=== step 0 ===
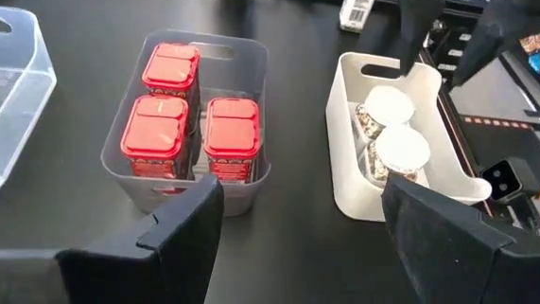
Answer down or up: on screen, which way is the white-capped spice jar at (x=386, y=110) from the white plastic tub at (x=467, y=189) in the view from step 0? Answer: up
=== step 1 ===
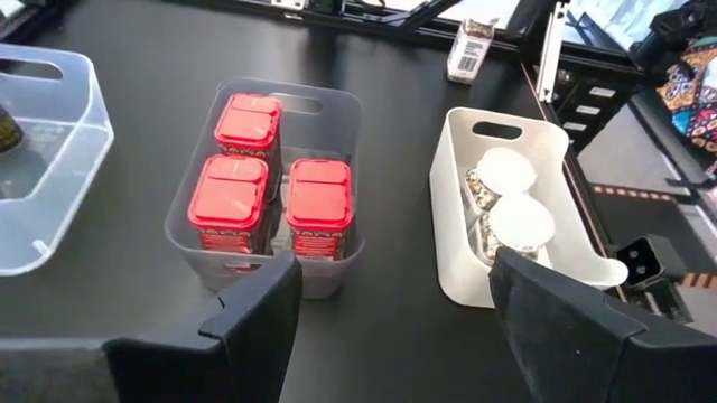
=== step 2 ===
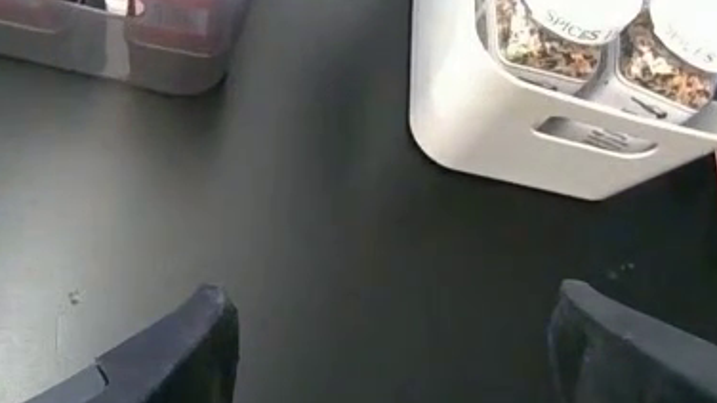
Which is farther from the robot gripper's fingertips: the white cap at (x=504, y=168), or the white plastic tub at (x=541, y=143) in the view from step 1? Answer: white plastic tub
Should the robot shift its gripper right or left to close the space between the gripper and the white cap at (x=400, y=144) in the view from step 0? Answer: right
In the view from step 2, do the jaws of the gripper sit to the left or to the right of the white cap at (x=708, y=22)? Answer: left
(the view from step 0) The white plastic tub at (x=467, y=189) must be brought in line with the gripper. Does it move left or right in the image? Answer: left
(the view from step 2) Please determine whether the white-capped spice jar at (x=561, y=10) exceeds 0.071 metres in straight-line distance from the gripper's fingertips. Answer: Yes
